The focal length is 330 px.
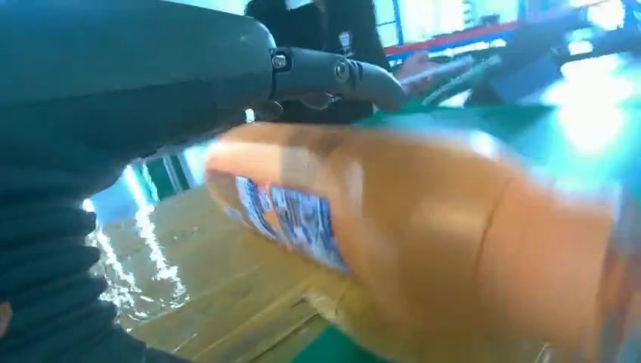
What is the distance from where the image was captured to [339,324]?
0.497 feet

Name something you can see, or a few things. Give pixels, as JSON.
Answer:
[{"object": "orange bottle", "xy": [423, 242]}]

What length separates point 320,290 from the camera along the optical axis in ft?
0.59
